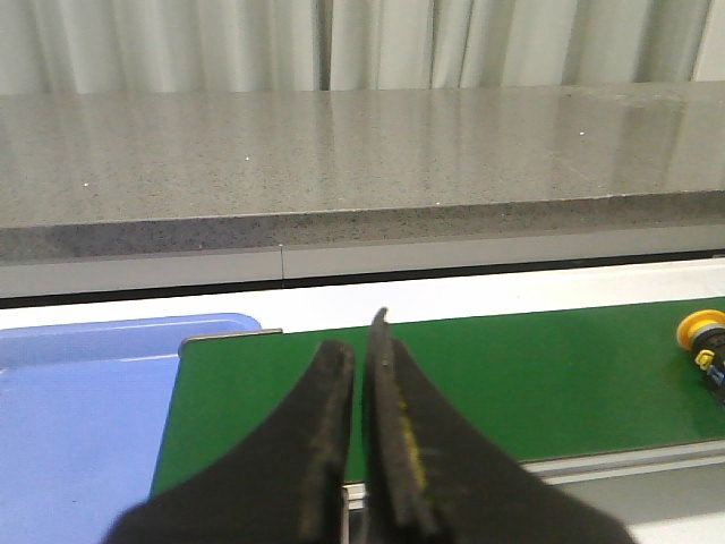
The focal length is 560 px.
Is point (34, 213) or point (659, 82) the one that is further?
point (659, 82)

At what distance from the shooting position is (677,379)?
393mm

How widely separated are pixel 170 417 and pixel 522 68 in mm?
1008

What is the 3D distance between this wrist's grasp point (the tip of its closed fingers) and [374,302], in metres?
0.49

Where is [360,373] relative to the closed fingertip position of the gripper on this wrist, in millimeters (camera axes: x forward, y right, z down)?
(284, -1, 56)

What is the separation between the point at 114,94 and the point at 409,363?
1.09m

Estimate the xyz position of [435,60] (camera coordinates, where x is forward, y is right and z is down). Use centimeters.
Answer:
(107.0, 13.8, -36.0)

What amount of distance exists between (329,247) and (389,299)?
0.09m

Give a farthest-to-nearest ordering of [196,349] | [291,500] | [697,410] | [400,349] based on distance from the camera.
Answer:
[196,349]
[697,410]
[400,349]
[291,500]

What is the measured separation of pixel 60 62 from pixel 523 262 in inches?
35.05

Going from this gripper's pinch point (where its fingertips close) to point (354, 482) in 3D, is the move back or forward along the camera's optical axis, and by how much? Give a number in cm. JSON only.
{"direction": "forward", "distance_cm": 20.9}

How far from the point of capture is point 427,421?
7.9 centimetres

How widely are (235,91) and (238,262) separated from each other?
52.3 centimetres

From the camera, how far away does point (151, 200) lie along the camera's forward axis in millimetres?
614

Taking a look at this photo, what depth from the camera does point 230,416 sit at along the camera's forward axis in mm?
367

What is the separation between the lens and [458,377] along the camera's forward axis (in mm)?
397

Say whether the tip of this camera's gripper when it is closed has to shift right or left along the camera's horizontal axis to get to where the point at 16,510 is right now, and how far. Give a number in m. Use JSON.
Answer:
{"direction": "left", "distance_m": 0.230}

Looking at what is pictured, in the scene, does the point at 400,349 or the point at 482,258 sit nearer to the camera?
the point at 400,349

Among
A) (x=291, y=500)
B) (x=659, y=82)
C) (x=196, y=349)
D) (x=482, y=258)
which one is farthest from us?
(x=659, y=82)

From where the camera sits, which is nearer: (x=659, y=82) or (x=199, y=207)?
(x=199, y=207)

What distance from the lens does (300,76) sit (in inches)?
40.71

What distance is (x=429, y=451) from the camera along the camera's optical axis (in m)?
0.07

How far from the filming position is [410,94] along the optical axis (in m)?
1.06

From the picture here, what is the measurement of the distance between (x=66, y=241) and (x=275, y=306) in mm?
218

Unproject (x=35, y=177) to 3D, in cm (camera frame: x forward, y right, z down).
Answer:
(66.9, -38.8, -8.5)

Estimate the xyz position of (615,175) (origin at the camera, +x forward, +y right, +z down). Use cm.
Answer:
(69.2, 31.1, -9.1)

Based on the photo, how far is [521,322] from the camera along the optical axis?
456mm
